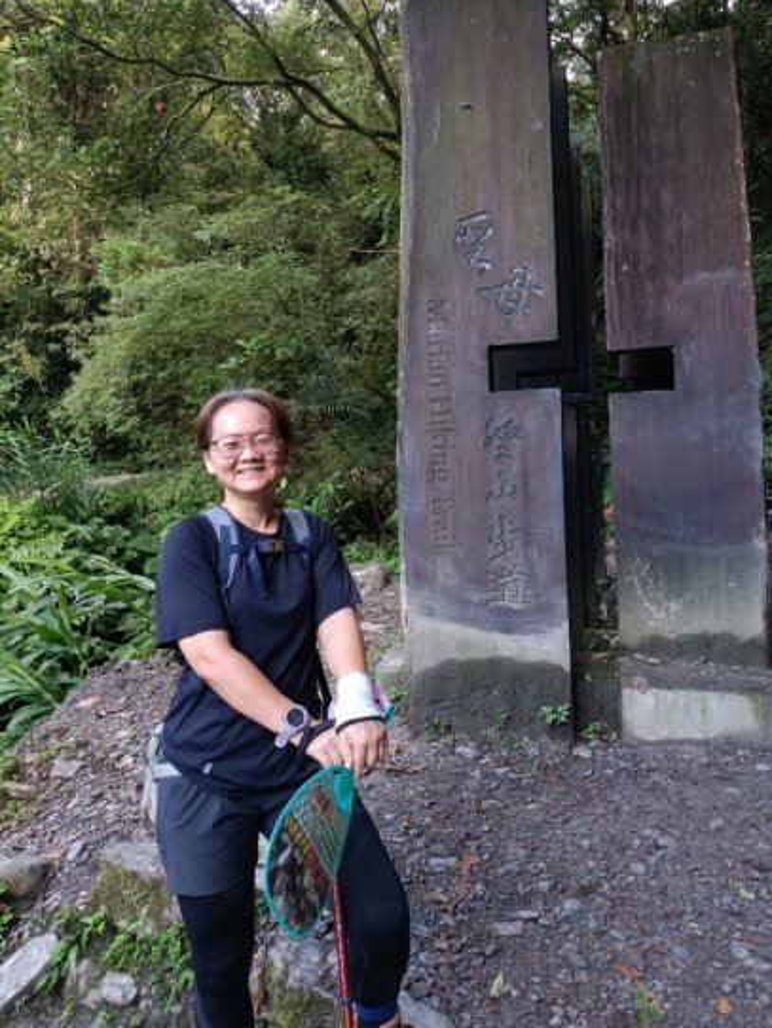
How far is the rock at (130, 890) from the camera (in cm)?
264.8
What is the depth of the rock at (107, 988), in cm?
245.5
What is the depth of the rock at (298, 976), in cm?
220.9
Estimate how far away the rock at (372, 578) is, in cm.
611.1
